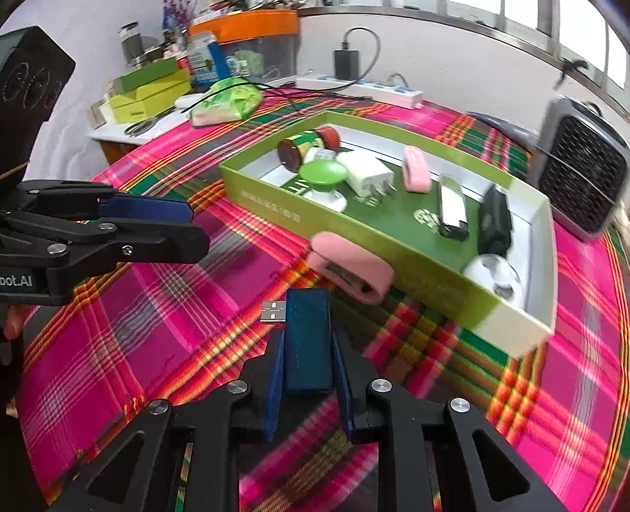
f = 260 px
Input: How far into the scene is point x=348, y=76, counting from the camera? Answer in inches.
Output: 16.4
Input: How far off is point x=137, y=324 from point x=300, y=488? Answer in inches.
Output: 5.3
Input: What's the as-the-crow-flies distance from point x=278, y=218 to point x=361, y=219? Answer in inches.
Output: 2.3
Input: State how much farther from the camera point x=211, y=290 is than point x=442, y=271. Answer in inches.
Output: 1.4
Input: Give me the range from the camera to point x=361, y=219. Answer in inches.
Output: 7.2
